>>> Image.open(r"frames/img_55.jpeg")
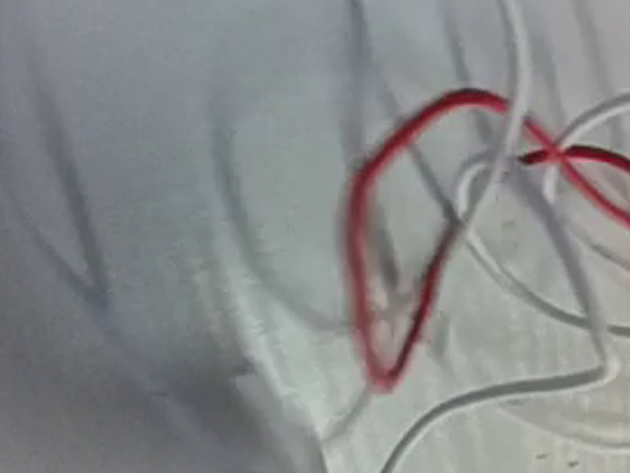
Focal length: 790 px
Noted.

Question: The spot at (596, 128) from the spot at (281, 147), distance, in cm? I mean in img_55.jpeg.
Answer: 5.2

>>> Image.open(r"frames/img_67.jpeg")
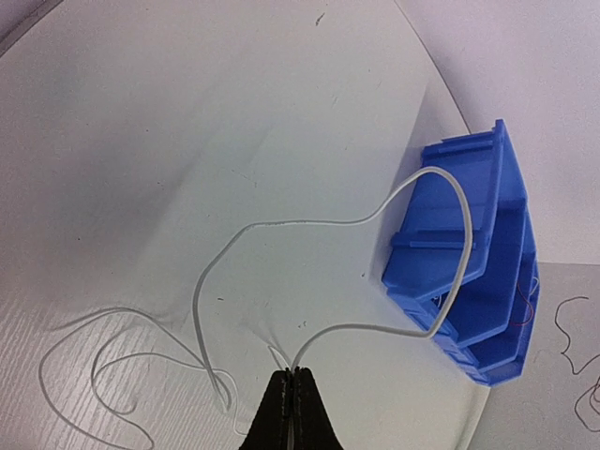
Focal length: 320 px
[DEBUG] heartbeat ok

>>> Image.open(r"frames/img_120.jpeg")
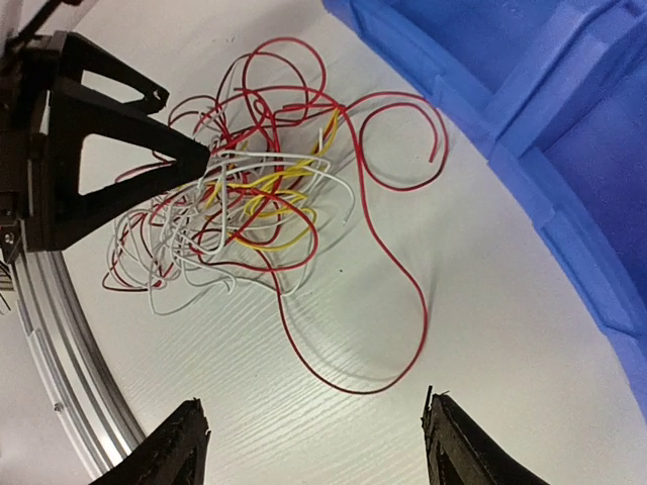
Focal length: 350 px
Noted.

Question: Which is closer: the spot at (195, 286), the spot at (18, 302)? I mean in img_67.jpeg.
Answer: spot at (18, 302)

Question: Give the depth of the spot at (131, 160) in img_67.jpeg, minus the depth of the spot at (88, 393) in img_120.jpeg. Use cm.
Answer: -7.0

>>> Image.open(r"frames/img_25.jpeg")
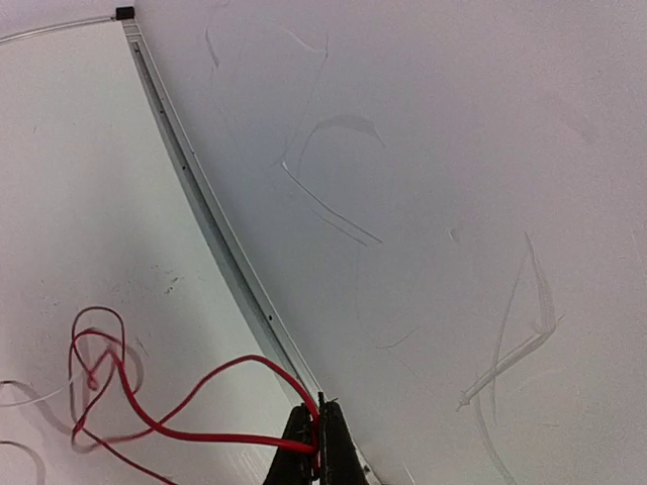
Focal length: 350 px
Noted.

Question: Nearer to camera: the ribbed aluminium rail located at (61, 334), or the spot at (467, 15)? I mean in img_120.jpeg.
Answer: spot at (467, 15)

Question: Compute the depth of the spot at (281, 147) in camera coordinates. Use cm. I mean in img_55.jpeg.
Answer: 10.3

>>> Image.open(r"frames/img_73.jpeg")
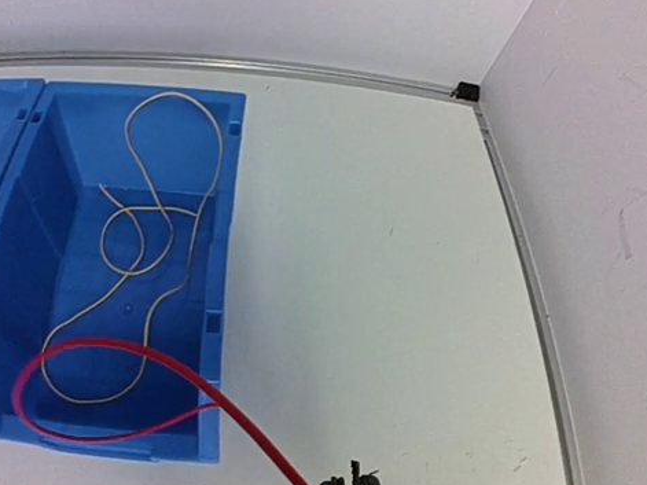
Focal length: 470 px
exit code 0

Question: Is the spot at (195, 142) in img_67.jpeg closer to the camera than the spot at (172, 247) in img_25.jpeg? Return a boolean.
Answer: True

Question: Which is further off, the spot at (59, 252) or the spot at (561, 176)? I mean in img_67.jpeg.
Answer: spot at (561, 176)

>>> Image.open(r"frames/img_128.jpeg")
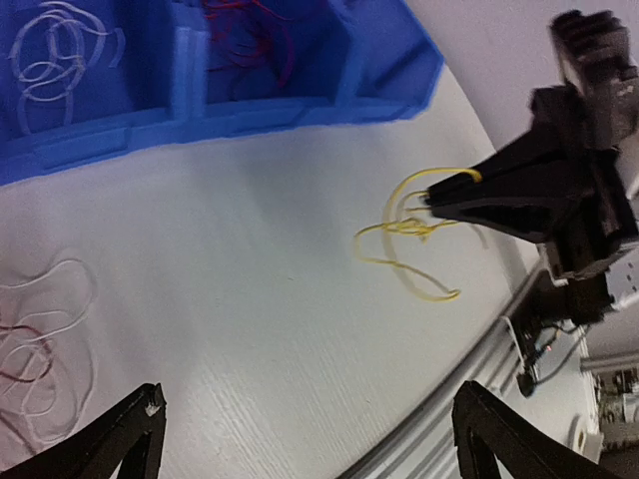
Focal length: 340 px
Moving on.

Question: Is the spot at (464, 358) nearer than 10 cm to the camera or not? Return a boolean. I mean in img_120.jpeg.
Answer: False

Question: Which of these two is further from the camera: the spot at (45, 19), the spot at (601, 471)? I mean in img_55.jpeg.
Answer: spot at (601, 471)

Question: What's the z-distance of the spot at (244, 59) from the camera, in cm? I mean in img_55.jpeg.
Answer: 10.0

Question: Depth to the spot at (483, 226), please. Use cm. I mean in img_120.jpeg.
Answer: 18.4

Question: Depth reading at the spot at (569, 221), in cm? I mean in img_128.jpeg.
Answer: 14.3

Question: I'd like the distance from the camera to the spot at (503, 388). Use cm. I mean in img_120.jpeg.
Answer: 16.9

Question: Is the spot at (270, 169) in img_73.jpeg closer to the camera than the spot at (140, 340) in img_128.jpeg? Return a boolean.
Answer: False

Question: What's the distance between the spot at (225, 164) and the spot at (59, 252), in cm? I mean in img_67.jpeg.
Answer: 12.4

